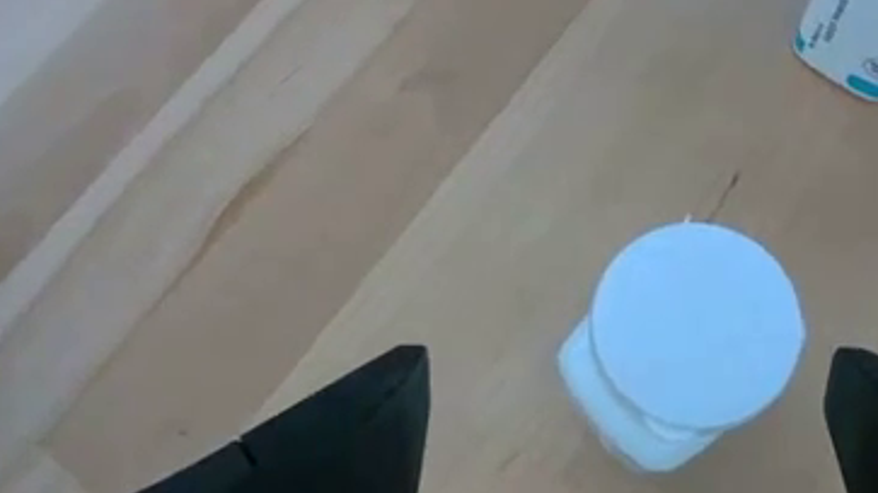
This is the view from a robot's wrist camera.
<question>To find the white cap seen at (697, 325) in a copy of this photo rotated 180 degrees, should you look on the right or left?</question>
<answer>left</answer>
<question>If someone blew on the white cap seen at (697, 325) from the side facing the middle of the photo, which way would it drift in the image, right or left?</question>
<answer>right</answer>
